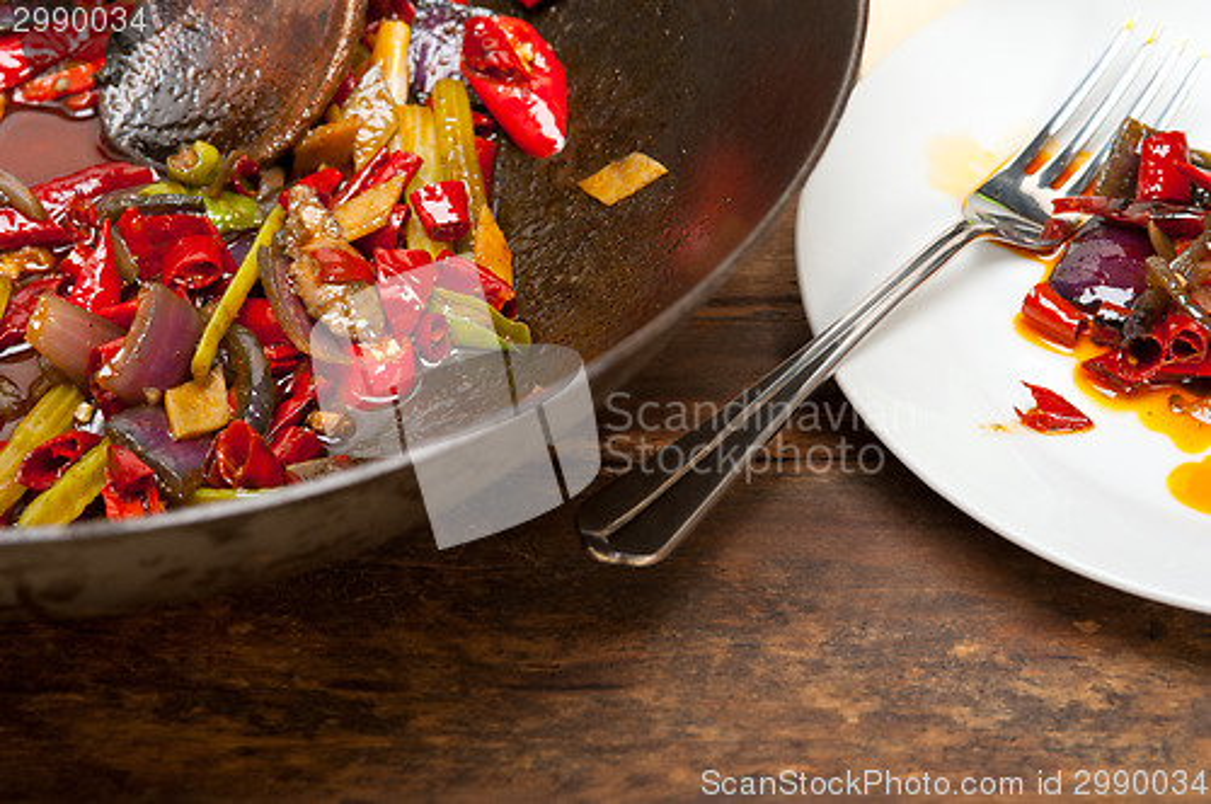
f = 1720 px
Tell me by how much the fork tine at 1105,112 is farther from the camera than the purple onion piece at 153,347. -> 65 mm
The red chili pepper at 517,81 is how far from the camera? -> 445 mm
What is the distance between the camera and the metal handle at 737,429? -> 374 mm
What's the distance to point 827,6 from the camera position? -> 392 mm
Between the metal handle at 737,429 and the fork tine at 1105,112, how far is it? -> 144 mm
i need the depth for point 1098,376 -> 392 mm
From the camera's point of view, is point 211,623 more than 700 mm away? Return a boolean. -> false
